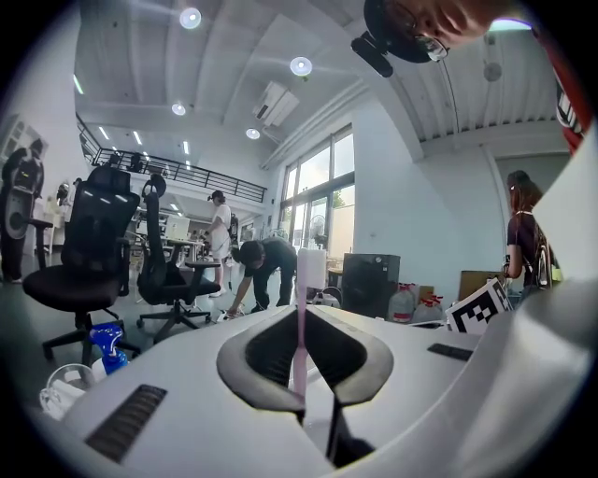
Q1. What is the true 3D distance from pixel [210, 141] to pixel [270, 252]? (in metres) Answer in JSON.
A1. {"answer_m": 6.678}

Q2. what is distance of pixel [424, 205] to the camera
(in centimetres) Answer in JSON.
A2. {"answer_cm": 171.6}

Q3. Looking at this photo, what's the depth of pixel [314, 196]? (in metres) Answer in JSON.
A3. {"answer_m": 4.270}

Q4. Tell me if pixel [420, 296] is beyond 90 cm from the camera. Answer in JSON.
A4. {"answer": true}

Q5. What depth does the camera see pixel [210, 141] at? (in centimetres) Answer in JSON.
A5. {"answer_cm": 499.2}

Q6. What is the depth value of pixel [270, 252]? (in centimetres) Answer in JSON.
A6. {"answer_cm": 144.7}

